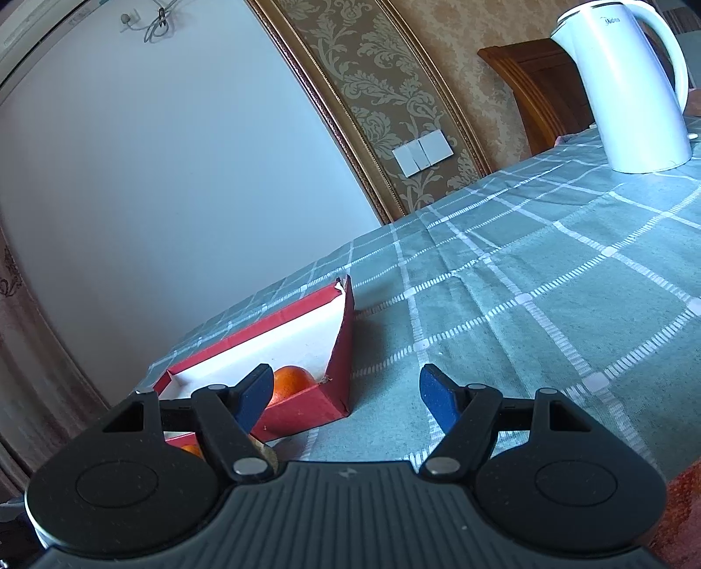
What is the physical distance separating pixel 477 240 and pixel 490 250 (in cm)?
5.0

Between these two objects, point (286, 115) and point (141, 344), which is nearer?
point (286, 115)

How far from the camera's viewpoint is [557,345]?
166 mm

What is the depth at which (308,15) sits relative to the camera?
715 millimetres

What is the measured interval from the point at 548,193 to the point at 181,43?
3.638 feet

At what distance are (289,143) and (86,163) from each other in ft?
2.383

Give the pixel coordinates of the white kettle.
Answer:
[631,92]

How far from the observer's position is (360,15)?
73.7 cm

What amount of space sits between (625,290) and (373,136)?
2.663 feet

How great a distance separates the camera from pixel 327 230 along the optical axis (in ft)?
3.126

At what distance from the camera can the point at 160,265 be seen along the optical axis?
91.3 cm

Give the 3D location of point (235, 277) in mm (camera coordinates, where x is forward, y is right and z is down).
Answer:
(954, -340, -45)

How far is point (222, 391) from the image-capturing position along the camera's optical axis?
0.315ft

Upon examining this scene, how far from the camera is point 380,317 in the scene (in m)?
0.328

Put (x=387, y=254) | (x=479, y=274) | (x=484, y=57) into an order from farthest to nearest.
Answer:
(x=484, y=57)
(x=387, y=254)
(x=479, y=274)

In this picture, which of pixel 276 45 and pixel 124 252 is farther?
pixel 124 252

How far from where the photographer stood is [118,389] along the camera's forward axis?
0.977 m

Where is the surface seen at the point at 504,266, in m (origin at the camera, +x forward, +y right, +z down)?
(0.283, 0.148, -0.024)
